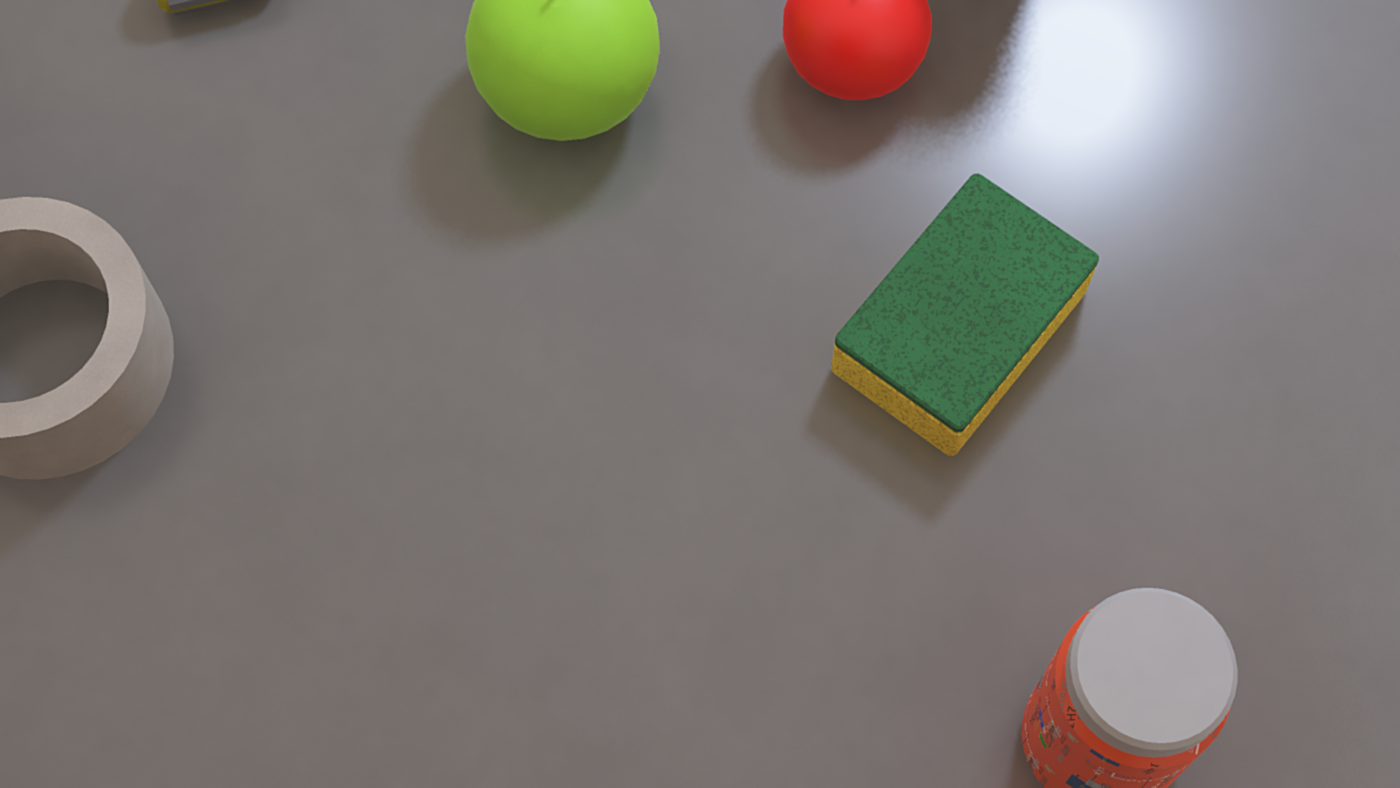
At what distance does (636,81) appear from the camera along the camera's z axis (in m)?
0.880

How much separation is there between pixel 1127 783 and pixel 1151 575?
0.120m

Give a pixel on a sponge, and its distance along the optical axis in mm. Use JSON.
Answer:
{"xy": [963, 313], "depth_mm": 854}

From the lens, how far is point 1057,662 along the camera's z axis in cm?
74.1

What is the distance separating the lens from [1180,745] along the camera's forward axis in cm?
71.1

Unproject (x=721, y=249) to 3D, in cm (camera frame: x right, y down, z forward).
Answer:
(0.9, -6.2, 90.3)

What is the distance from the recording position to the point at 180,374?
881 mm

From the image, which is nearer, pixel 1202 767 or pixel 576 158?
pixel 1202 767

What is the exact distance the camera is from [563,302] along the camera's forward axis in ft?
2.931

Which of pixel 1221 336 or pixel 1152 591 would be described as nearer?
pixel 1152 591

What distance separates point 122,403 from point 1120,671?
40.5 cm

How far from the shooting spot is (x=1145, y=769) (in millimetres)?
728

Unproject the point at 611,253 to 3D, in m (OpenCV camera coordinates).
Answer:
(-0.038, -0.060, 0.902)

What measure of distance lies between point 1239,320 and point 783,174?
0.668ft

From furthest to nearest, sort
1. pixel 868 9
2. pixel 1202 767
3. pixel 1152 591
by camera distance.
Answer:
pixel 868 9
pixel 1202 767
pixel 1152 591

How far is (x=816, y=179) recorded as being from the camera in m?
0.915

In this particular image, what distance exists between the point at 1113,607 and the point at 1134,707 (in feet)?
0.116

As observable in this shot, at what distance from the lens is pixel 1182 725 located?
71.2 centimetres
